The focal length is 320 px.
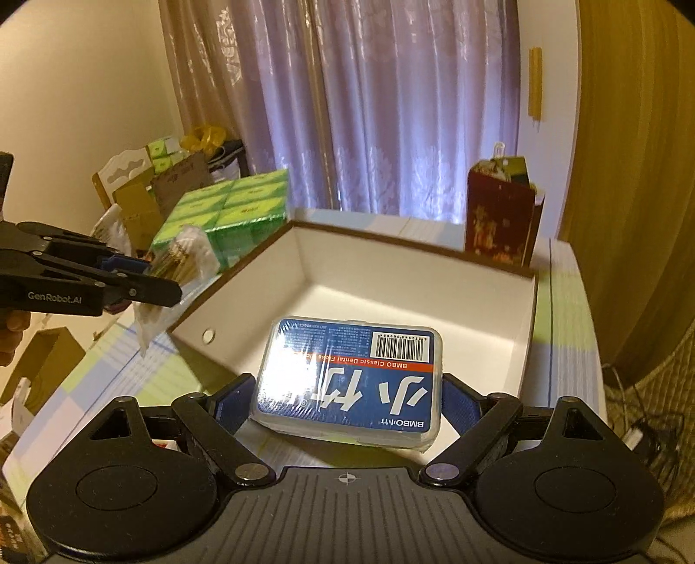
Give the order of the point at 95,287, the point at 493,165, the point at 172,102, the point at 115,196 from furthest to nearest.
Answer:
the point at 172,102 > the point at 115,196 > the point at 493,165 > the point at 95,287

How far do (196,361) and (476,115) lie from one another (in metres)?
1.349

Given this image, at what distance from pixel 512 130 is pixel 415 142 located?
44.6 centimetres

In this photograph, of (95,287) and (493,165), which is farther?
(493,165)

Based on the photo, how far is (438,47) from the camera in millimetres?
970

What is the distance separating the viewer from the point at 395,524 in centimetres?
4.4

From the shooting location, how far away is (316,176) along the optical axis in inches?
60.30

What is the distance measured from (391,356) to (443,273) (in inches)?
10.91

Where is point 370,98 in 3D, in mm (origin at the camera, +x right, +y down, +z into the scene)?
(104, -890, 1228)

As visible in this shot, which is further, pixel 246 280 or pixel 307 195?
pixel 307 195

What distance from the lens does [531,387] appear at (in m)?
0.332

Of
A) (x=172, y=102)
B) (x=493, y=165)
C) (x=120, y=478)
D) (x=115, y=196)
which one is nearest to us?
(x=120, y=478)

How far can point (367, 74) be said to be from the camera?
115.0 cm

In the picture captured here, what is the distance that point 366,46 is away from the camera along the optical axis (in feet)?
3.457

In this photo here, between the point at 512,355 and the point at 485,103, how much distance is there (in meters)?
1.170

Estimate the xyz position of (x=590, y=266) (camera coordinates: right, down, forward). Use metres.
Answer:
(0.519, -0.073, 0.545)

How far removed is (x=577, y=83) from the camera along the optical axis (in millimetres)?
349

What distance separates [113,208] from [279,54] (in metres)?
0.989

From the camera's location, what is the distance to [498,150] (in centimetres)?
38.1

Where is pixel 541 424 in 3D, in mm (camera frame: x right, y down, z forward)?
(57, 36, 78)

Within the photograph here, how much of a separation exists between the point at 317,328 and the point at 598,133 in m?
0.600

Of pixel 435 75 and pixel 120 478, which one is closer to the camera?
pixel 120 478

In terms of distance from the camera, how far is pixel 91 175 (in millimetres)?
1257
